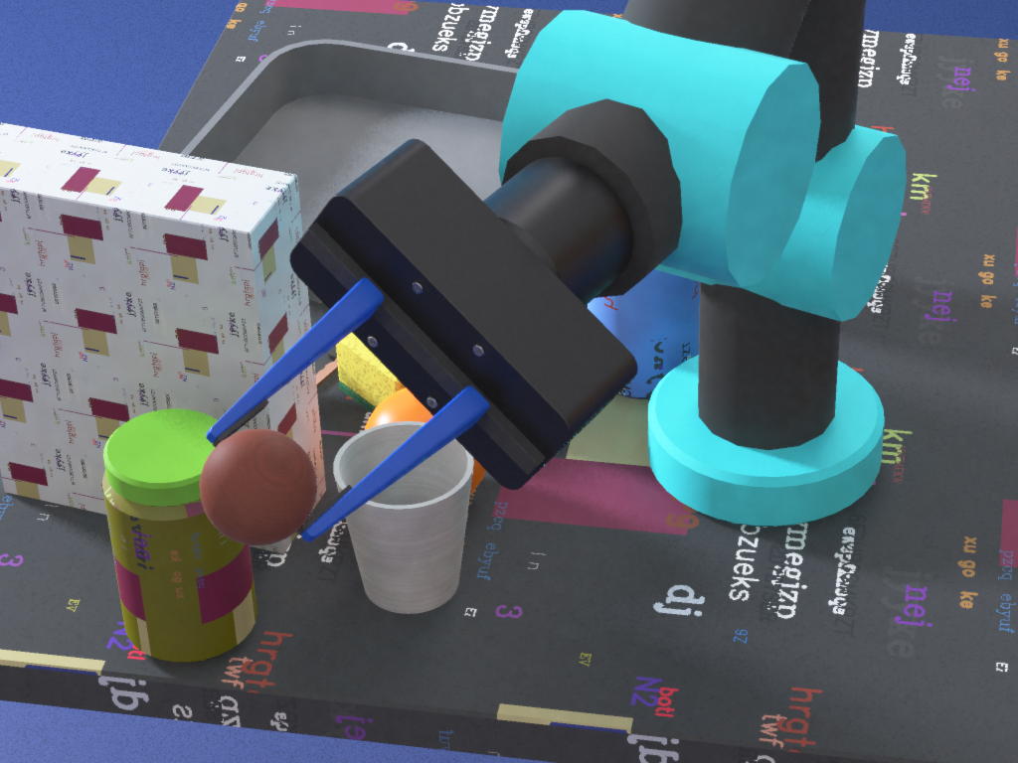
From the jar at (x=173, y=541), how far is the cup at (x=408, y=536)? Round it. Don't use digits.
twelve centimetres
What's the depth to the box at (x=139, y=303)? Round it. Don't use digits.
one hundred thirty-four centimetres
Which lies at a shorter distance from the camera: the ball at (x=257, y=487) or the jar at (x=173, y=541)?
the ball
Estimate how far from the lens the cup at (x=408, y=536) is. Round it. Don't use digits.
one hundred thirty-two centimetres
